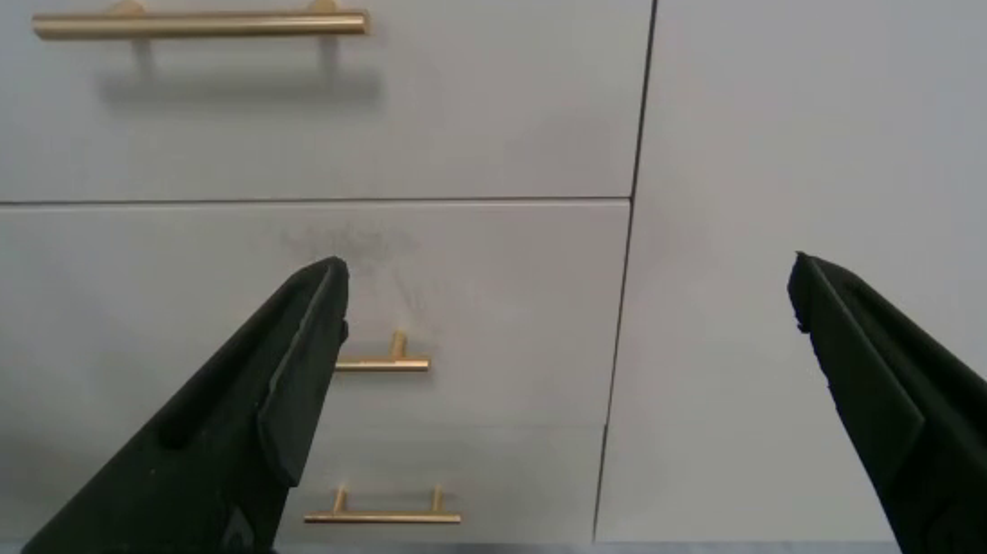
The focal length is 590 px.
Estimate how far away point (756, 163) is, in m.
0.314
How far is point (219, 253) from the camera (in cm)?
35.9
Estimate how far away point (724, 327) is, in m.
0.404
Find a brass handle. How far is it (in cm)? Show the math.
Pixel: (125, 22)
Endpoints: (33, 20), (366, 14)
Size in pixels = √((366 − 33)² + (20 − 14)²) = 333 px
Real size ≈ 13.6 cm
Depth = focal length × real size / size in pixels = 590 × 13.6 / 333 = 24.1 cm
